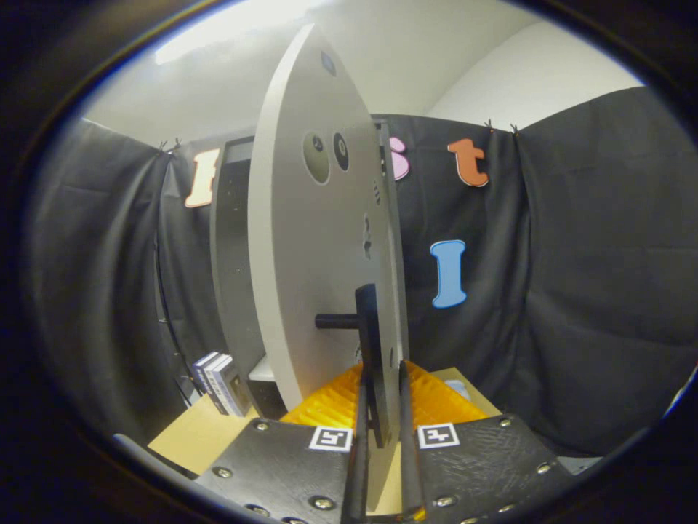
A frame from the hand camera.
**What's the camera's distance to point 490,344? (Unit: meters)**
~0.951 meters

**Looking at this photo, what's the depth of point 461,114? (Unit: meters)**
~1.512 meters

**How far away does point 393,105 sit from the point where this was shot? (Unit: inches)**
~86.7 inches

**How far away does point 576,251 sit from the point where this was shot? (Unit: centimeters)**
~63.4 centimeters

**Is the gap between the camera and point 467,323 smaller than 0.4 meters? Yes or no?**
no

